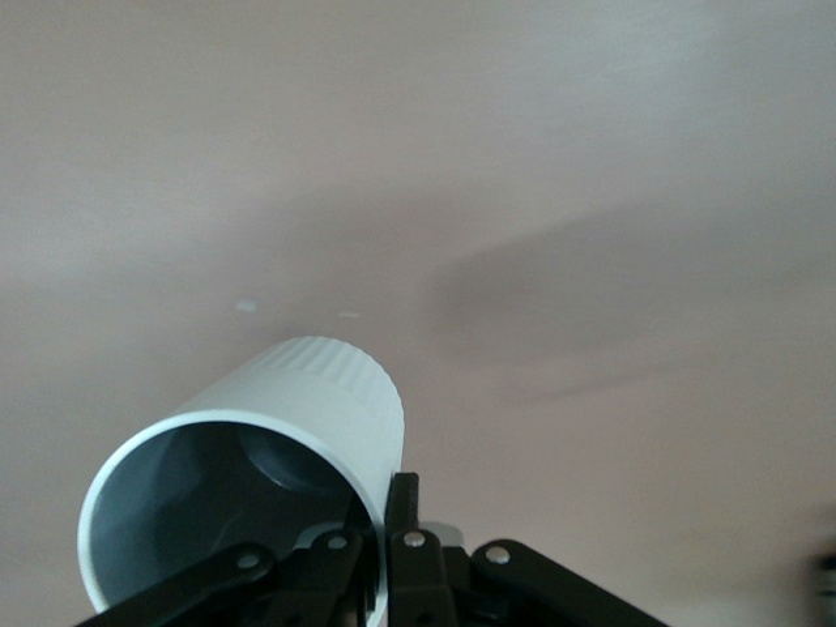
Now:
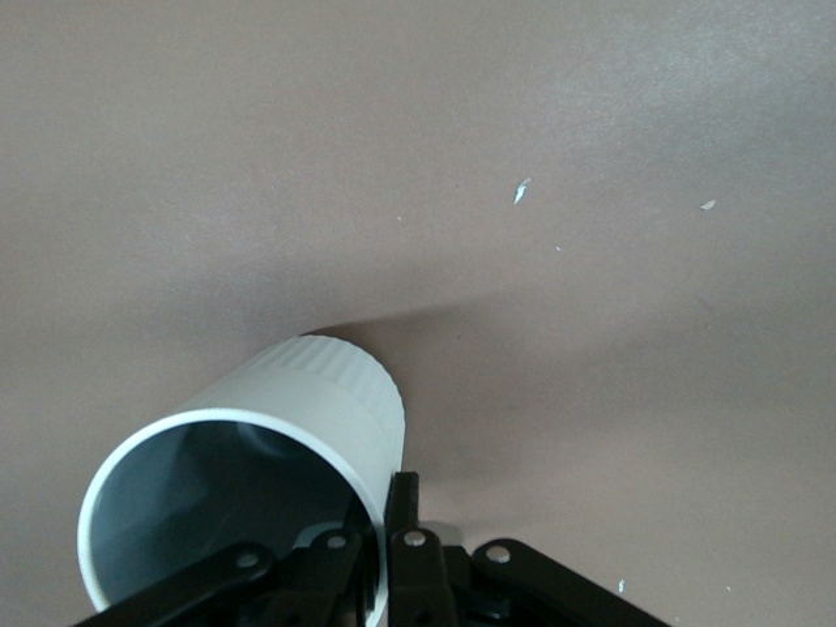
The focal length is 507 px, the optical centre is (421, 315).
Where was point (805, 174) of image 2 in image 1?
[400, 293]
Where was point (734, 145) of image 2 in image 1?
[359, 277]
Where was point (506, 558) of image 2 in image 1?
on the gripper
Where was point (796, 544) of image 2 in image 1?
[434, 494]
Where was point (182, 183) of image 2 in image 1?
[52, 292]
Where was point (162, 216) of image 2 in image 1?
[43, 311]
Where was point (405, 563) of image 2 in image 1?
on the gripper
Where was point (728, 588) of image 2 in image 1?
hidden
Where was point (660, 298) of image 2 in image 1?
hidden
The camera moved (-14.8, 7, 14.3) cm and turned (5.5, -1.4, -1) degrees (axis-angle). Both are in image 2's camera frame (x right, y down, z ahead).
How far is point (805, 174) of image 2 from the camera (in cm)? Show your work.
Same point in image 1: (400, 293)
Lens distortion: small
Without the rotation = (400, 293) rotated by (-5.5, 1.4, 1) degrees = (412, 341)
Shift in x = 412 - 805 = -393 px
Pixels from centre = 412 - 421 = -9 px
Depth = (focal length * move right - pixels from centre * move ahead) / shift = (507 * (-14.8) - (-9) * 14.3) / (-393) = (-7503.6 - (-128.7)) / (-393) = -7374.9 / (-393) = 18.8 cm
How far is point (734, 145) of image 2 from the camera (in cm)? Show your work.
Same point in image 1: (359, 277)
Lens distortion: small
Without the rotation = (359, 277) rotated by (-5.5, 1.4, 1) degrees = (372, 325)
Shift in x = 372 - 734 = -362 px
Pixels from centre = 372 - 421 = -49 px
Depth = (focal length * move right - pixels from centre * move ahead) / shift = (507 * (-14.8) - (-49) * 14.3) / (-362) = (-7503.6 - (-700.7)) / (-362) = -6802.9 / (-362) = 18.8 cm
